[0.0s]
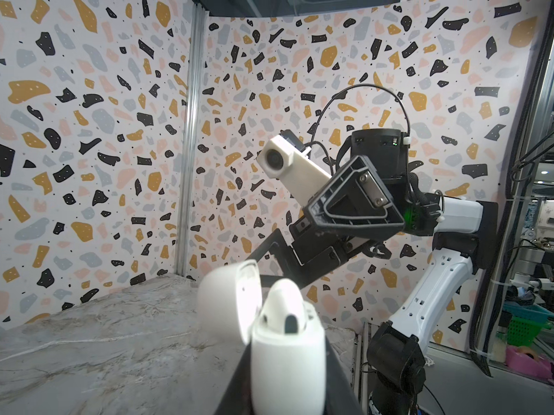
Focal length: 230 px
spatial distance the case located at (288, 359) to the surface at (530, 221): 78.6 centimetres
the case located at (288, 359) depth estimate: 5.6 centimetres
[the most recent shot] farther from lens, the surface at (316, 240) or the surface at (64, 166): The surface at (64, 166)
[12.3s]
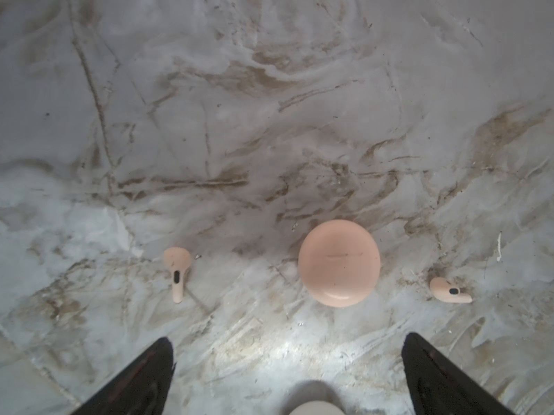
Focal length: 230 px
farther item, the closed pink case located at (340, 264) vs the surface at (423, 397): The closed pink case located at (340, 264)
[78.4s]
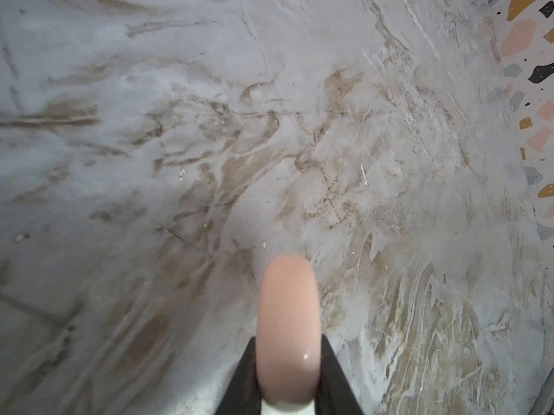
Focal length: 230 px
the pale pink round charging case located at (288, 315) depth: 6.7 centimetres
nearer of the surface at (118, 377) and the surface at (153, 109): The surface at (118, 377)
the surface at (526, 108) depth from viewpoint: 49.8 centimetres
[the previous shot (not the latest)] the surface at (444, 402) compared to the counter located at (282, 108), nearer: The surface at (444, 402)
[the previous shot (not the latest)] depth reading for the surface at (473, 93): 15.5 centimetres
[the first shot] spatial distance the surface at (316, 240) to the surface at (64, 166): 67.1 centimetres
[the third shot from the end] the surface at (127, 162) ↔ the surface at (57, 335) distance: 44.6 centimetres
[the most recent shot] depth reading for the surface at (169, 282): 11.5 centimetres
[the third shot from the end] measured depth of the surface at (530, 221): 54.1 centimetres
